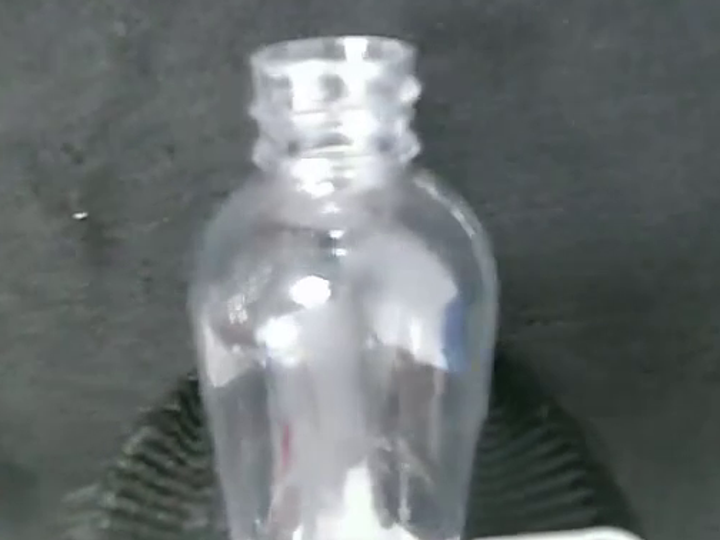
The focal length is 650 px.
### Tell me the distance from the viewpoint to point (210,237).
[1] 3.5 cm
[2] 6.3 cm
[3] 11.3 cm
3

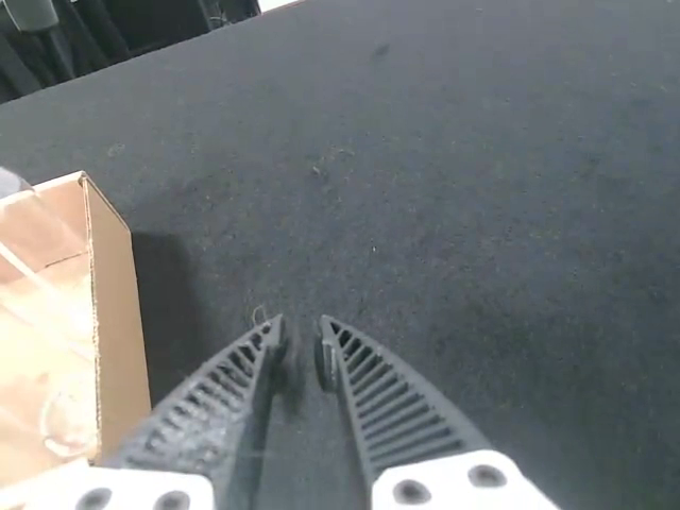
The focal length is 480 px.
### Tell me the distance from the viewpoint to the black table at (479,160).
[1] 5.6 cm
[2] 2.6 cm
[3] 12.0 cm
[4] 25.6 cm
4

